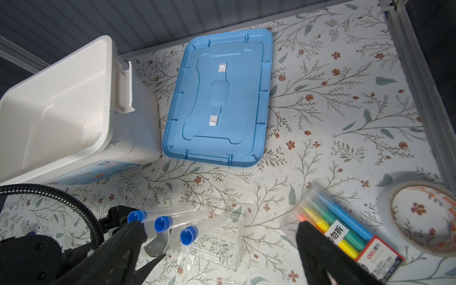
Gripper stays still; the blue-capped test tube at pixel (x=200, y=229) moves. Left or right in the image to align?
right
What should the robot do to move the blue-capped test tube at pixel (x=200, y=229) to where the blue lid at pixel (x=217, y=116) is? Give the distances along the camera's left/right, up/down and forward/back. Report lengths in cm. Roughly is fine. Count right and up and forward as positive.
2, 15, 19
